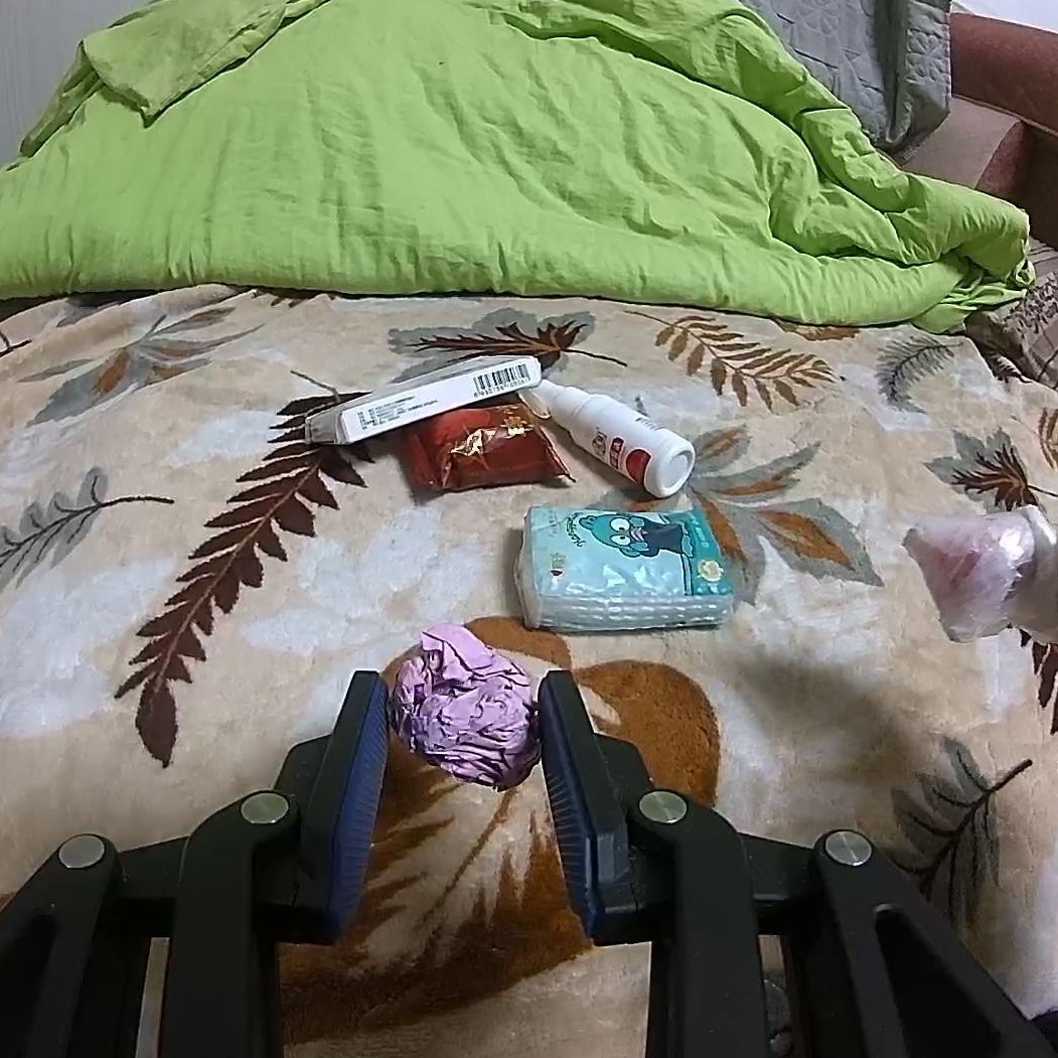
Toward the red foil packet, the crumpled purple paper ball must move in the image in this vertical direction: up.
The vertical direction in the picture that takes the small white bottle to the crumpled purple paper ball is down.
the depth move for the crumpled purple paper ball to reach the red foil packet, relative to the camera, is farther
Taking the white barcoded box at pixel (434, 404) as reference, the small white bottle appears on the right side in the photo.
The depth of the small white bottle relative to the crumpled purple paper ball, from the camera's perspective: farther.
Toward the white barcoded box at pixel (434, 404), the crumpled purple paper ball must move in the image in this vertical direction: up.
